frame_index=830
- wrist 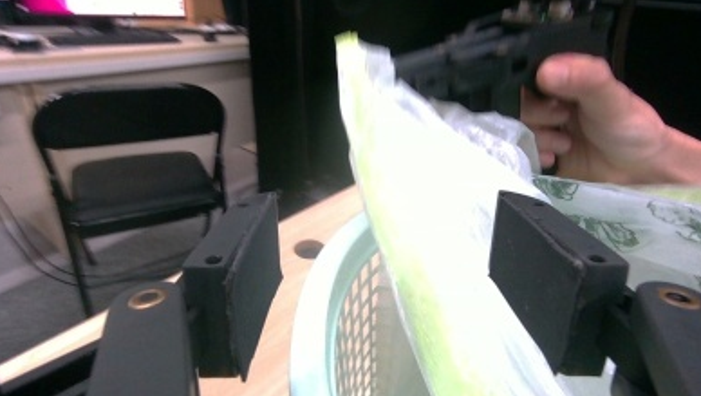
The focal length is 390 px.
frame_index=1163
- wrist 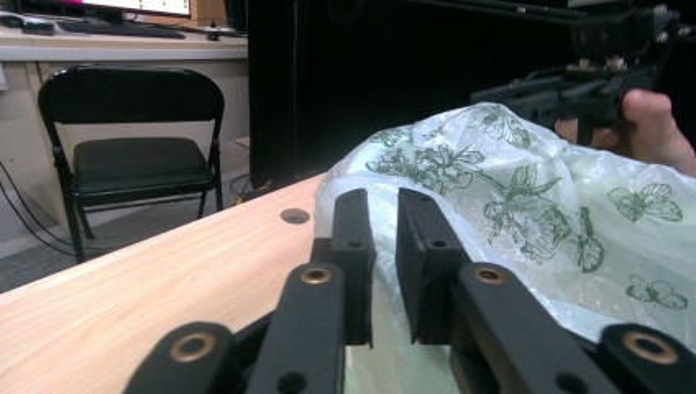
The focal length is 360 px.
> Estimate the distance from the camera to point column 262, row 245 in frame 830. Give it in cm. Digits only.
8.1
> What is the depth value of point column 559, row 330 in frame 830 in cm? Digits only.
7.5
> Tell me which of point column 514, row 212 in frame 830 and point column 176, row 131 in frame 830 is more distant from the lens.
point column 176, row 131 in frame 830
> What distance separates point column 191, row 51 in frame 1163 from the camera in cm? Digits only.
153.1
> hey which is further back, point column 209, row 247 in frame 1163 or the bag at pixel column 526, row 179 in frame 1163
point column 209, row 247 in frame 1163
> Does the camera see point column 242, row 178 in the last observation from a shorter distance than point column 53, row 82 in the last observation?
nope
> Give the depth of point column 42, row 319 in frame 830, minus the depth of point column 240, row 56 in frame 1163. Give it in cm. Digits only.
-53.0
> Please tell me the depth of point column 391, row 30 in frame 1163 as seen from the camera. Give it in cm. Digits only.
143.2
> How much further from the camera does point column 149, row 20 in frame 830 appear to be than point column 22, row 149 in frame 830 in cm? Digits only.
48.9
